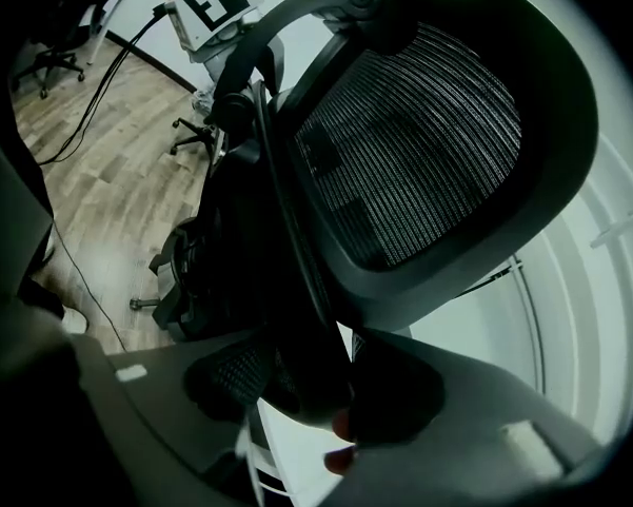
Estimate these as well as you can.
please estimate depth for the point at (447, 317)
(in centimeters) 71.8 centimeters
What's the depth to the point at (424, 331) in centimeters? 76.1 centimeters
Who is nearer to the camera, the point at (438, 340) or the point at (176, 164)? the point at (438, 340)
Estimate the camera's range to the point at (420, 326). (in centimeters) 78.5 centimeters
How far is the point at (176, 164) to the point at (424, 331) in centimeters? 210.4 centimeters
